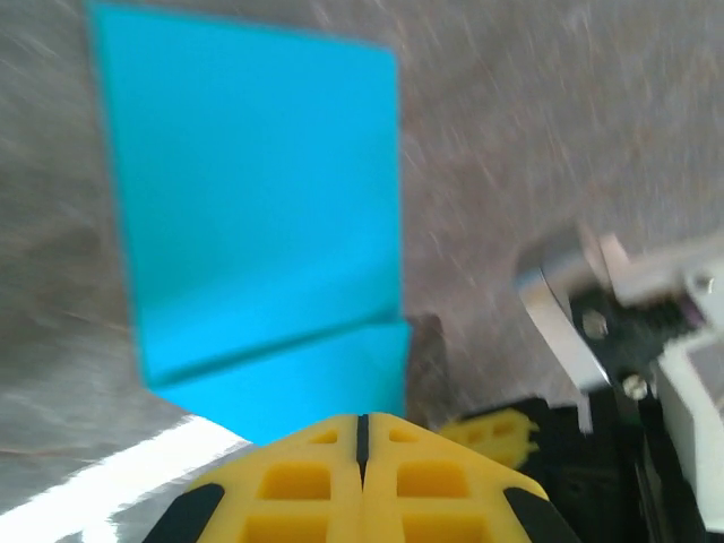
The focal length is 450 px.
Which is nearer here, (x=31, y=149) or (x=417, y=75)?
(x=31, y=149)

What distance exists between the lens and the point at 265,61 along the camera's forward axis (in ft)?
0.444

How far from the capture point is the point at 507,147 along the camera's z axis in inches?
8.20

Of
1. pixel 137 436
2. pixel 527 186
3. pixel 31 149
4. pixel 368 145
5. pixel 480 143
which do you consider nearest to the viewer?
pixel 31 149

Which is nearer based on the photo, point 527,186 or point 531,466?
point 531,466

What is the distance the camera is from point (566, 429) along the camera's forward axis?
0.496 ft

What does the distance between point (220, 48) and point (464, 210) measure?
4.58 inches

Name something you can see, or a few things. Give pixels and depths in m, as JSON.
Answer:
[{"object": "table", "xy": [543, 136], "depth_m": 0.224}, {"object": "paper", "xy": [260, 192], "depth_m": 0.138}]

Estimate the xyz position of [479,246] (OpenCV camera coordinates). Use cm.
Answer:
(5.6, -1.2, 20.3)

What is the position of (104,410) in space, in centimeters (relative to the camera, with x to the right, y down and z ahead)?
(-6.9, 3.8, 12.0)

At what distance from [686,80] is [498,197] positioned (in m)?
0.227

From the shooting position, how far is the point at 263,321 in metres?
0.143

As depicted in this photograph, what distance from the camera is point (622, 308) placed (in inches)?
4.41

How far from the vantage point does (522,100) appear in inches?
8.30

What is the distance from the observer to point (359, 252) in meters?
0.162

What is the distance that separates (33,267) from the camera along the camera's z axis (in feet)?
0.354

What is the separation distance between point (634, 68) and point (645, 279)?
230mm

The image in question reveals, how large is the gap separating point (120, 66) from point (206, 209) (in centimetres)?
4.2
